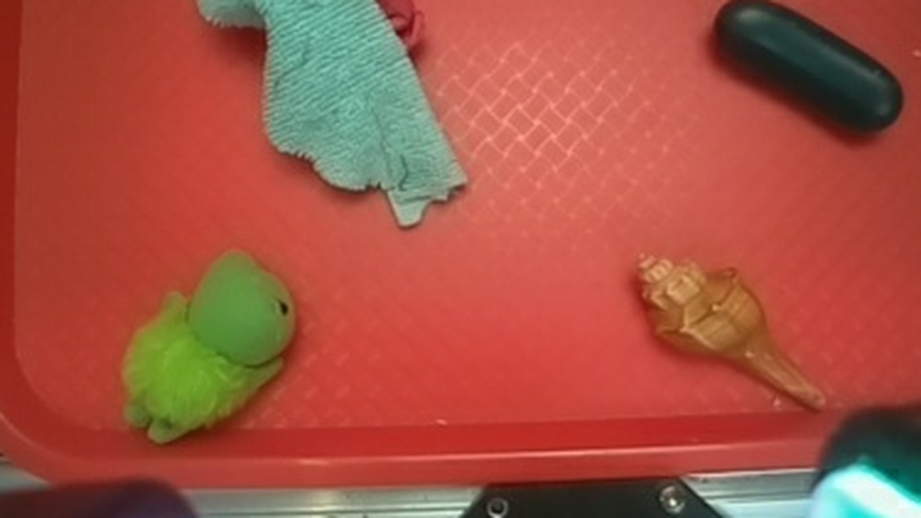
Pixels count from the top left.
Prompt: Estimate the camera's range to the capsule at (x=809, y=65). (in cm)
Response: 28.2 centimetres

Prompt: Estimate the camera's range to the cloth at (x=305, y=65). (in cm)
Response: 25.6 centimetres

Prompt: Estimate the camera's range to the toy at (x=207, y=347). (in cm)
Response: 26.5 centimetres

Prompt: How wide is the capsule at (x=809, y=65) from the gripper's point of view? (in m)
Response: 0.028 metres

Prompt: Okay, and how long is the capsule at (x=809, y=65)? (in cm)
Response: 7.2 centimetres

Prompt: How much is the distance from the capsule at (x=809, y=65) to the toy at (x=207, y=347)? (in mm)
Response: 226 millimetres

